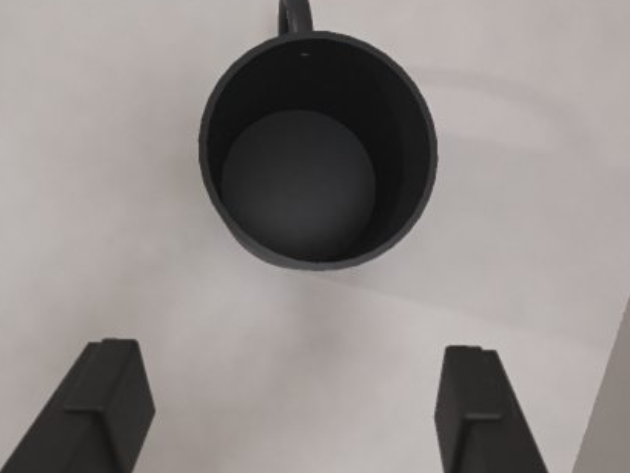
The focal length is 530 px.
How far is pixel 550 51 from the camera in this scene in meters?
0.32

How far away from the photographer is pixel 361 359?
29.7 cm

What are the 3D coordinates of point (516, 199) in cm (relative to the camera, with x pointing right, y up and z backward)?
(12.1, 2.2, -31.4)

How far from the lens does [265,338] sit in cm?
29.2

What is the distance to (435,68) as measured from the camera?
31.2 centimetres

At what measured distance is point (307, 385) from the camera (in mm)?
293

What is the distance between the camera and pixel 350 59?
21.9 cm

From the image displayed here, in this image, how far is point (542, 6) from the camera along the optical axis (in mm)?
322

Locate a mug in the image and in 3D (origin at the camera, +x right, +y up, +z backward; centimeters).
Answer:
(316,147), at (0.1, 5.0, -29.7)

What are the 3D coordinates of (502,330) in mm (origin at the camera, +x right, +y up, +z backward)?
(112, -56, -308)

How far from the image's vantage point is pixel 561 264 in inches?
12.39
